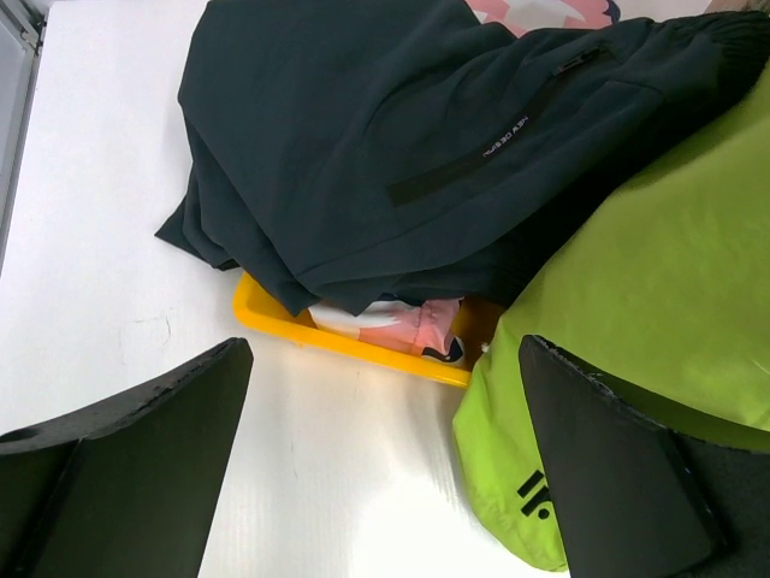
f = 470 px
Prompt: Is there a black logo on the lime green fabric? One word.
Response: Yes

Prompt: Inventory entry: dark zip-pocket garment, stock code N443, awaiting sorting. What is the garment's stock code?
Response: N443

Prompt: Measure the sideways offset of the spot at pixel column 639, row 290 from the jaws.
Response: The sideways correction needed to align the end effector with the spot at pixel column 639, row 290 is 0.11 metres right.

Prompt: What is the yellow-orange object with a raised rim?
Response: It is a plastic tray or bin.

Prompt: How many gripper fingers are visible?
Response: There are two gripper fingers visible.

